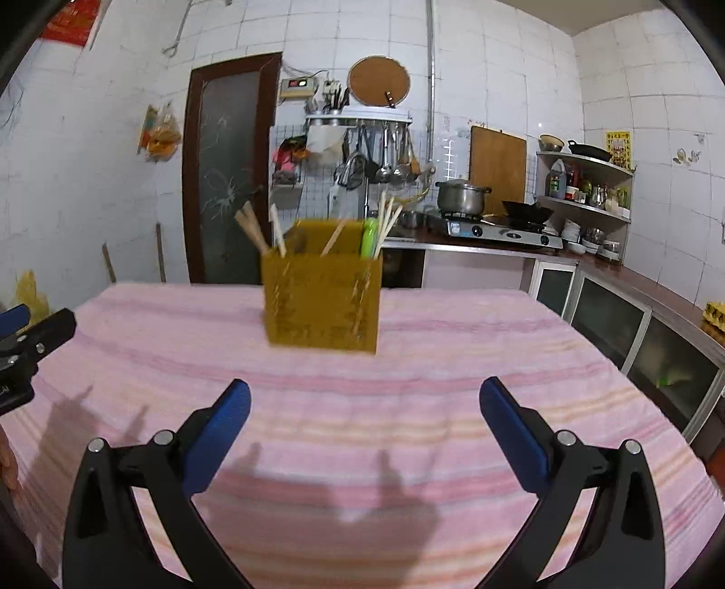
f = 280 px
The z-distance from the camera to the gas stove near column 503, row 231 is 1183 mm.
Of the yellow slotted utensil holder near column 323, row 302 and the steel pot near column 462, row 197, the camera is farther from the steel pot.
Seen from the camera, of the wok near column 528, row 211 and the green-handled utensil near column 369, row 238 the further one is the wok.
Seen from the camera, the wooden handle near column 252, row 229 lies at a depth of 319 mm.
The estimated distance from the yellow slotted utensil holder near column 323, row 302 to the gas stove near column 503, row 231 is 1142 mm.
